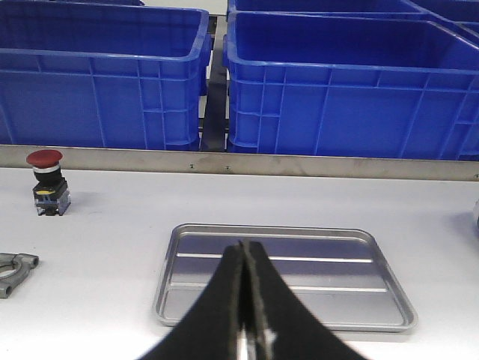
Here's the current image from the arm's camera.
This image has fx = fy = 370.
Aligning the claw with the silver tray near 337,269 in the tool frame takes 10 centimetres right and 17 centimetres down.
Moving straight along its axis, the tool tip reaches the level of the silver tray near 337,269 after 24 centimetres.
